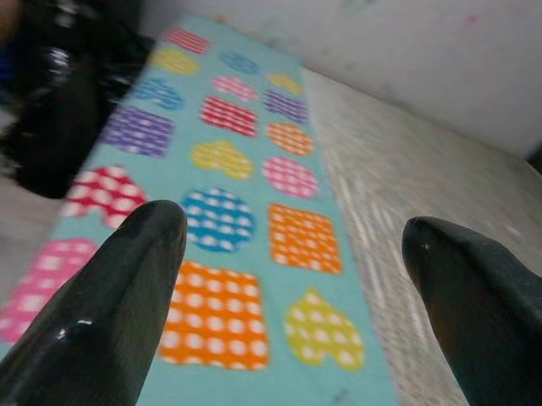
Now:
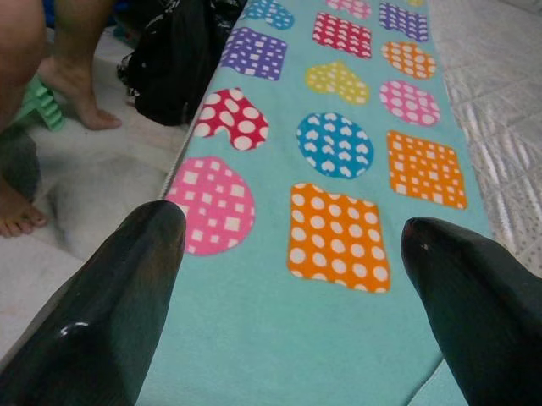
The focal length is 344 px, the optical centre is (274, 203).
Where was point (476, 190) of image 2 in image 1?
[349, 255]
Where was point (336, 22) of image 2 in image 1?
[223, 104]
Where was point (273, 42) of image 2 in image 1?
[161, 121]
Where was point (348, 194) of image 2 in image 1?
[228, 267]
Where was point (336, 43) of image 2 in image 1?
[223, 123]
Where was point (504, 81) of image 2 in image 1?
[370, 157]
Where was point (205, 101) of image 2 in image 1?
[79, 179]
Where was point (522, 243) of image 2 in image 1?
[390, 300]
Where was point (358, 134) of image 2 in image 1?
[241, 208]
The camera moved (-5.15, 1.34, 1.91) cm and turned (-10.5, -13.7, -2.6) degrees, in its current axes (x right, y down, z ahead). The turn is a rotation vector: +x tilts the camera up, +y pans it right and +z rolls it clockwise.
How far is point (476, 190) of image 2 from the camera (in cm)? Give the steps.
Match in image 1: (349, 255)
Lens distortion: small
With the camera's turn undone = (349, 255) rotated by (10.5, 13.7, 2.6) degrees = (439, 199)
Shift in x = 439 - 476 = -37 px
Pixels from centre = 439 - 274 = 165 px
Depth = (focal length × move right - pixels from centre × move ahead) / shift = (344 × (-5.15) - 165 × 1.91) / (-37) = (-1771.6 - 315.15) / (-37) = -2086.75 / (-37) = 56.4 cm
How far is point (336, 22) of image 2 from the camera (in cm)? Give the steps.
Match in image 1: (223, 104)
Lens distortion: small
With the camera's turn undone = (223, 104) rotated by (10.5, 13.7, 2.6) degrees = (312, 31)
Shift in x = 312 - 336 = -24 px
Pixels from centre = 312 - 274 = 38 px
Depth = (focal length × move right - pixels from centre × move ahead) / shift = (344 × (-5.15) - 38 × 1.91) / (-24) = (-1771.6 - 72.58) / (-24) = -1844.18 / (-24) = 76.8 cm
